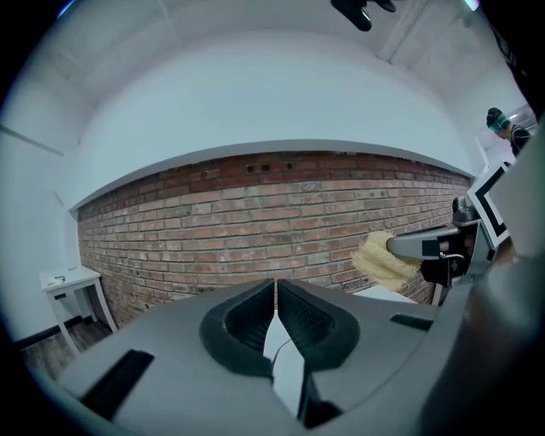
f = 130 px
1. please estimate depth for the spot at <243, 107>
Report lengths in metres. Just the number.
0.463
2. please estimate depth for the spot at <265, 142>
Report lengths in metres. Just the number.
0.469
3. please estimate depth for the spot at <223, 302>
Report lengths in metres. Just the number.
0.065
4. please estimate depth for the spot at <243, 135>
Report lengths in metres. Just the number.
0.455
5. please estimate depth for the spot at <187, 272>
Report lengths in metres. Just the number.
0.551
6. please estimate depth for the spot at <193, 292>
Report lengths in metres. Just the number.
0.543
